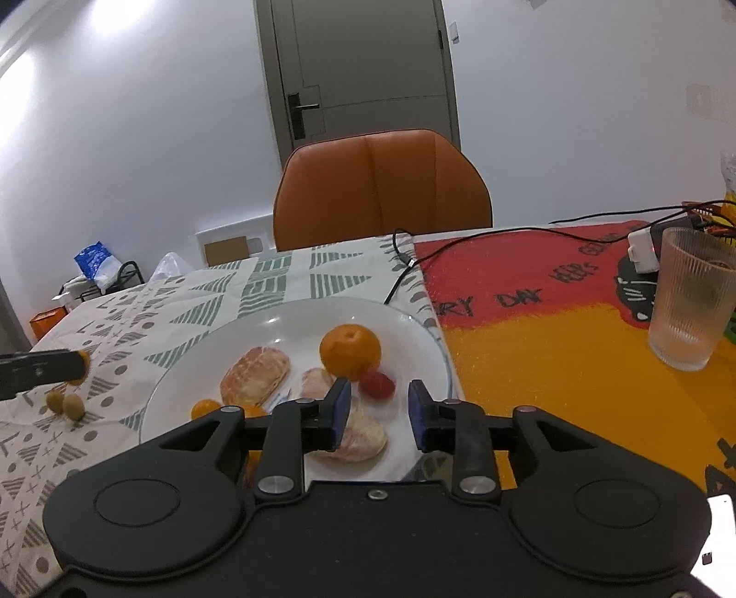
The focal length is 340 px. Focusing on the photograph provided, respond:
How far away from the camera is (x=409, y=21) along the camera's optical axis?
1247 mm

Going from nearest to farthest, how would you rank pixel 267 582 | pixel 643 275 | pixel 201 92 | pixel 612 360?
pixel 267 582 < pixel 612 360 < pixel 643 275 < pixel 201 92

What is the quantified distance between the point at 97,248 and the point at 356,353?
2118 mm

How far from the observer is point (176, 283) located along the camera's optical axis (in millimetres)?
485

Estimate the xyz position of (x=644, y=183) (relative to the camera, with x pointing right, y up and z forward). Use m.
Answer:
(0.542, 0.245, 0.511)

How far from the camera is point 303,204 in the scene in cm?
68.6

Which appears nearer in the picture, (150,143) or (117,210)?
(150,143)

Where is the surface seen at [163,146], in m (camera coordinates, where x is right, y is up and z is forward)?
(-1.114, 0.816, 1.396)

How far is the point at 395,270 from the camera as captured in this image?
0.41 metres

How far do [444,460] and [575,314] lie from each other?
0.21 meters

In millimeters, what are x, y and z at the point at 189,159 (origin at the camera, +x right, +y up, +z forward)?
(-967, 738, 1458)

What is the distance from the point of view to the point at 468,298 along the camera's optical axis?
346mm

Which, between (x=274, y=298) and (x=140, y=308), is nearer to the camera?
(x=274, y=298)

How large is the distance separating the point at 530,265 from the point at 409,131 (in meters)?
0.53

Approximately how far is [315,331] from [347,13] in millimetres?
1694

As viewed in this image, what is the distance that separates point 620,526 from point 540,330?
0.879 feet

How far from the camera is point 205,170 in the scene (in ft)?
4.91

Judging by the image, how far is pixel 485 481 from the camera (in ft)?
0.19

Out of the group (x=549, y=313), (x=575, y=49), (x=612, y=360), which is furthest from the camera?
(x=575, y=49)

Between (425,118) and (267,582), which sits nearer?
(267,582)

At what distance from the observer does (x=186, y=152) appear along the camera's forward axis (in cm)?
143.4

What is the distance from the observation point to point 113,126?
50.02 inches

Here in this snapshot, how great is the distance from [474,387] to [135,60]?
6.916 ft
